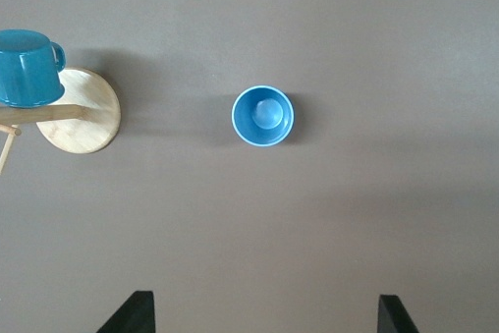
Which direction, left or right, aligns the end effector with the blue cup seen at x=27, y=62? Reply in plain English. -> With the gripper as reference, the blue cup seen at x=27, y=62 sits to the left.
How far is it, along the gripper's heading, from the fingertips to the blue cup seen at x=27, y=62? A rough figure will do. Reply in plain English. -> The remaining forward travel before the fingers are even with the blue cup seen at x=27, y=62 is 28 cm.
